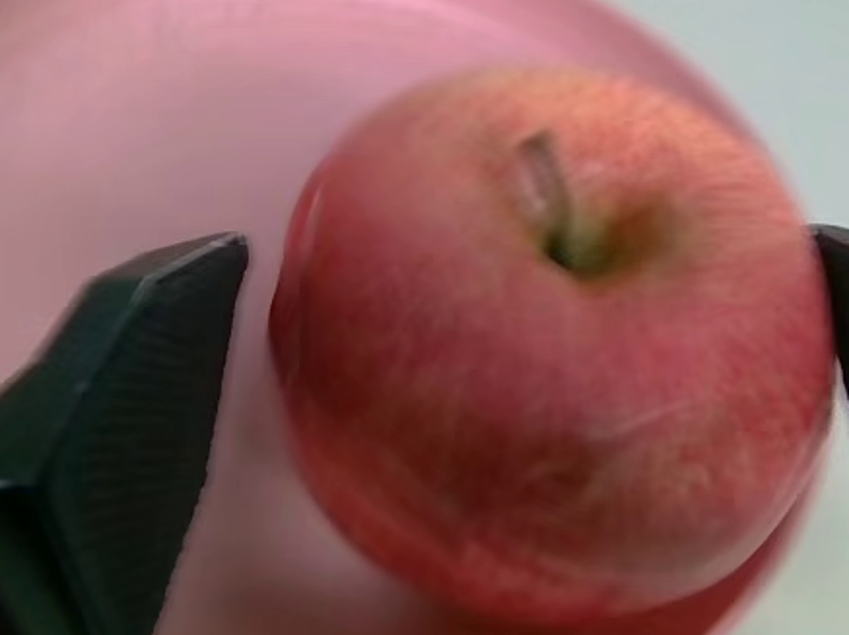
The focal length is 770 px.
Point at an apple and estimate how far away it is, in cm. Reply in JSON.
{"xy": [552, 348], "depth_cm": 7.5}
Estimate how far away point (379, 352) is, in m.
0.078
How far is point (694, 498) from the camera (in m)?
0.073
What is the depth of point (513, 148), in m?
0.094
